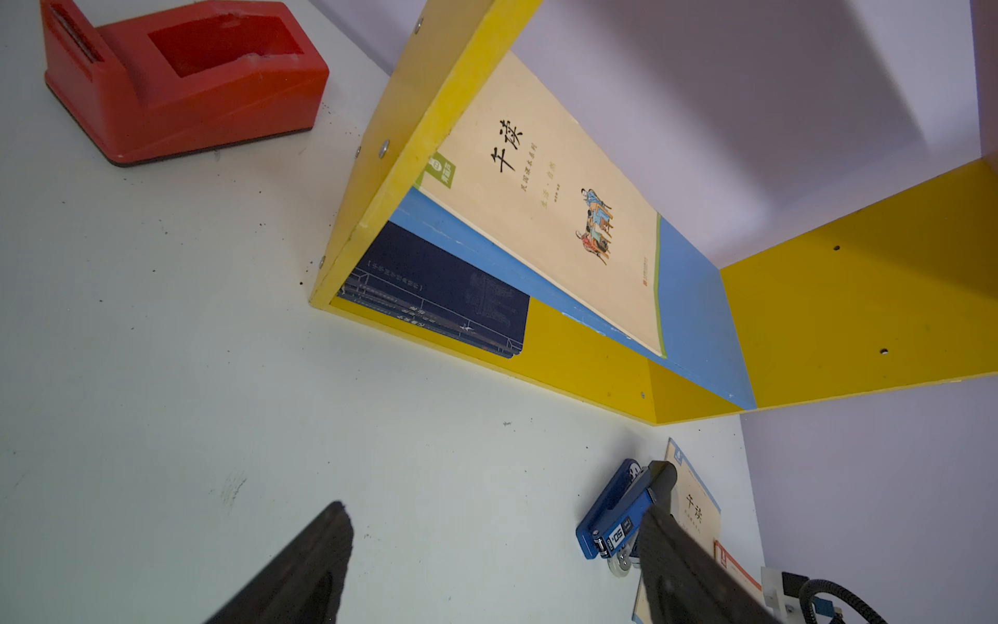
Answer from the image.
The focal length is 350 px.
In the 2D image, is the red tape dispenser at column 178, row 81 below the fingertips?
no
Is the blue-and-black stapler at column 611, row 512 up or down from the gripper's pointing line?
down
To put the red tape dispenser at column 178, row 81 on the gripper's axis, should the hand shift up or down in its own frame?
up
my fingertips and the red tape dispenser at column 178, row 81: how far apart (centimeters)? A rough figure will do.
31
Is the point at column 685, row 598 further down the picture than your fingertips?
yes
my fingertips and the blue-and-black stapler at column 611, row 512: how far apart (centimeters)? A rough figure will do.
36
